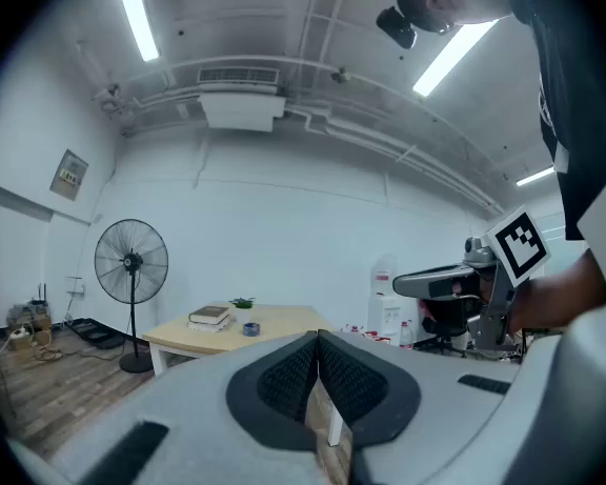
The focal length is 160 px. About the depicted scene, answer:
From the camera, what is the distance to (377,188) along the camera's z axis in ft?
7.111

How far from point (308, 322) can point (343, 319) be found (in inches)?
36.00

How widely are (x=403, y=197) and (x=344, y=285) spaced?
172.7 centimetres

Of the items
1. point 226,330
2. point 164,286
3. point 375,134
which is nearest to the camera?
point 226,330

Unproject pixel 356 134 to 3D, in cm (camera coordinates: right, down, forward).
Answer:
(64.5, -136.4, 172.9)

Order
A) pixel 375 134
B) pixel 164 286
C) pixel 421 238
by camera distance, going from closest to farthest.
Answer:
pixel 164 286
pixel 375 134
pixel 421 238

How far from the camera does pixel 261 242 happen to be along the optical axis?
1738 mm

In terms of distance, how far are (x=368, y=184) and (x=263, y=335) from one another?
226.1 centimetres

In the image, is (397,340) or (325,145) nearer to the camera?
(397,340)

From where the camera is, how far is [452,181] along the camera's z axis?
6.589 ft

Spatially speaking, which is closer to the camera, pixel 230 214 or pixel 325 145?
pixel 230 214

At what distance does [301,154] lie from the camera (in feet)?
6.759

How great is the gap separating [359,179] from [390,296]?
1.627 meters

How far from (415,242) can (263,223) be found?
7.182 feet

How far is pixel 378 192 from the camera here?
85.08 inches

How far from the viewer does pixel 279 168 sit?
1.957m

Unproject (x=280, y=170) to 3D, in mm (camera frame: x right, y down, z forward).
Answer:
(-292, -918, 1953)

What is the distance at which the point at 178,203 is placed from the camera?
5.430ft

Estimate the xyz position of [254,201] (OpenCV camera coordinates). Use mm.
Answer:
(-574, -485, 1815)

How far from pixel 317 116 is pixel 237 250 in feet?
6.146

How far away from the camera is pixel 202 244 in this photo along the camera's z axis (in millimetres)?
1621

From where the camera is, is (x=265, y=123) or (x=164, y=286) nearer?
(x=164, y=286)

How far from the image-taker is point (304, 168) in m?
2.017
